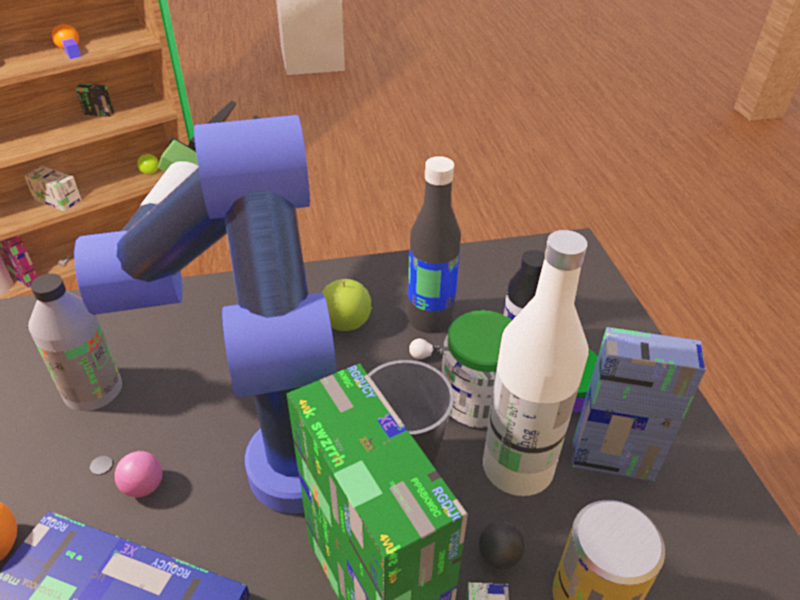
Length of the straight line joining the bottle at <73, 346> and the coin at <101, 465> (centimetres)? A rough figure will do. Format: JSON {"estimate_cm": 13}
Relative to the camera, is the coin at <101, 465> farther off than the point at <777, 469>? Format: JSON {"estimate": false}
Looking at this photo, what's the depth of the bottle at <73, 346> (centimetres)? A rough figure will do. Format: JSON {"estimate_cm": 73}
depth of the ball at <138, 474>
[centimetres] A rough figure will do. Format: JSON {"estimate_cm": 69}
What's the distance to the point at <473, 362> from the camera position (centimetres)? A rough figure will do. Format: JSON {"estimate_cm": 71}
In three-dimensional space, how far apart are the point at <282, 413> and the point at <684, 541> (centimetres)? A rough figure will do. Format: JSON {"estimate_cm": 41}
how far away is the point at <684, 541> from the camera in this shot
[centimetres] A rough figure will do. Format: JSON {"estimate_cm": 68}
